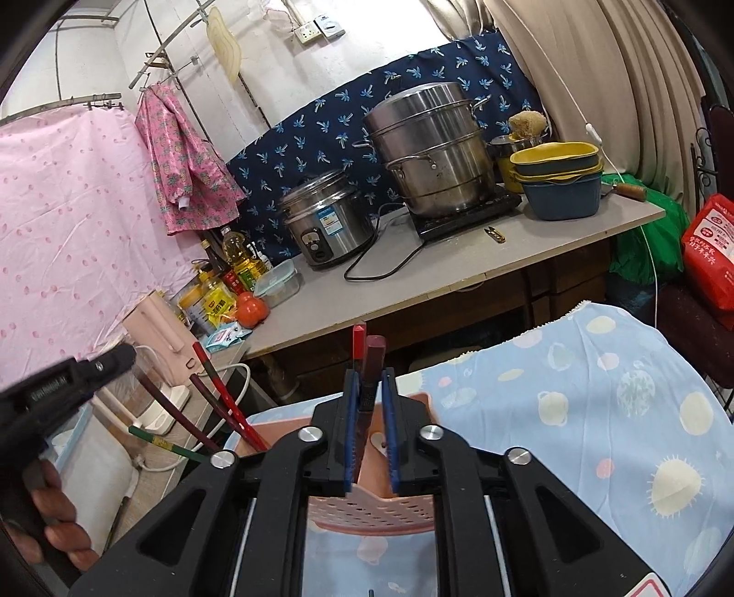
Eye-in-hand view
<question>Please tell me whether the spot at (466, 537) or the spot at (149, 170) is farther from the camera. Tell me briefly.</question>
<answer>That's the spot at (149, 170).</answer>
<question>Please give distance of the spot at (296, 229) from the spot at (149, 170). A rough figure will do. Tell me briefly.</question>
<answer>roughly 73 cm</answer>
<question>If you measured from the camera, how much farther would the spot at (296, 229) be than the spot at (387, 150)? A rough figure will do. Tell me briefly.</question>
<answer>Roughly 19 cm farther from the camera.</answer>
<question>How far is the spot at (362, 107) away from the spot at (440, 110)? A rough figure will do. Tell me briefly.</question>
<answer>About 43 cm.</answer>
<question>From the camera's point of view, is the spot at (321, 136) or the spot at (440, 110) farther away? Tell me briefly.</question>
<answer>The spot at (321, 136).</answer>
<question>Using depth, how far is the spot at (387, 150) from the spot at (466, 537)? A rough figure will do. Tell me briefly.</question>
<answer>The distance is about 71 cm.</answer>
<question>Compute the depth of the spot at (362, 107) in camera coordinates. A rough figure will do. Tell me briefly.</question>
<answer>80 cm from the camera.</answer>
